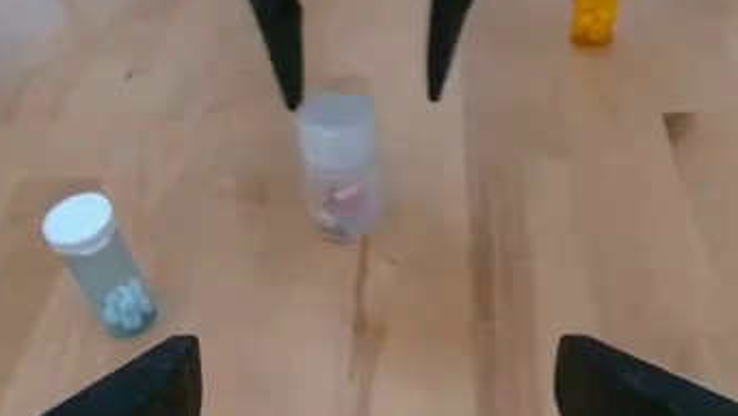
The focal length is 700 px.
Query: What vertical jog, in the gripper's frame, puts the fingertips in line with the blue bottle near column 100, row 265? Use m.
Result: Down by 0.039 metres.
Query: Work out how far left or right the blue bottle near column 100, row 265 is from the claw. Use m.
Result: Left by 0.089 metres.
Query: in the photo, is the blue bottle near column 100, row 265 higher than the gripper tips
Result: Yes.
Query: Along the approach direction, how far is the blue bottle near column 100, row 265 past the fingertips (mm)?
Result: ~146 millimetres.
